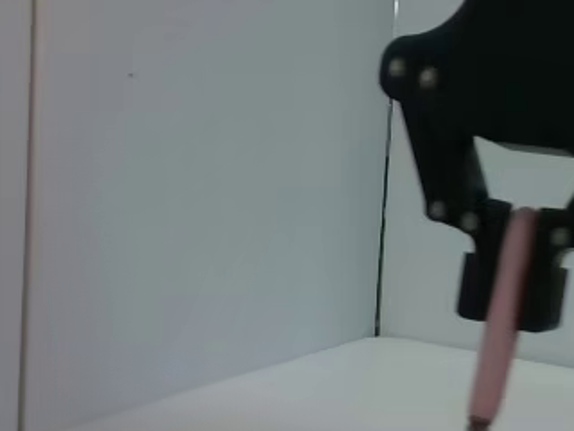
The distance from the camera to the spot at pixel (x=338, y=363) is 34 inches.
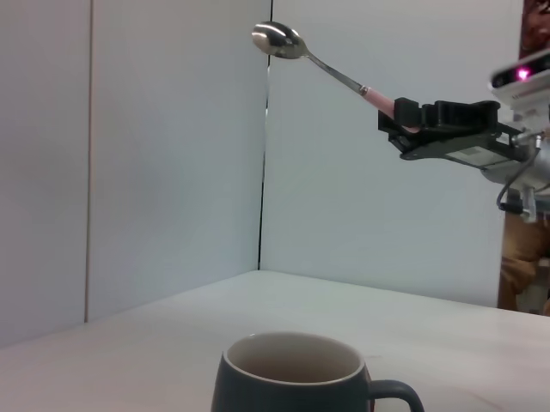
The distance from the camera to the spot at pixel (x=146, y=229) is 27 inches.
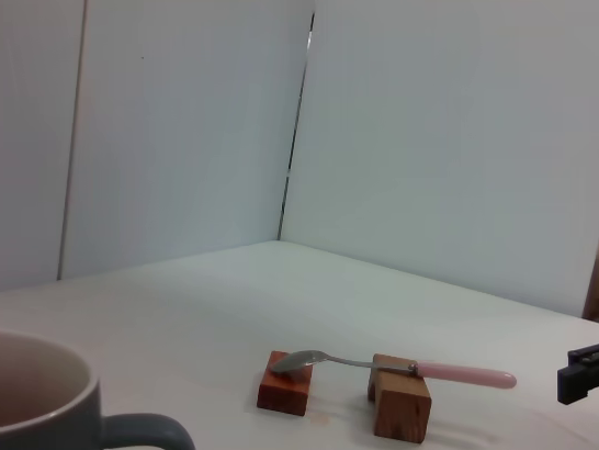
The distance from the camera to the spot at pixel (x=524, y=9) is 31 inches.
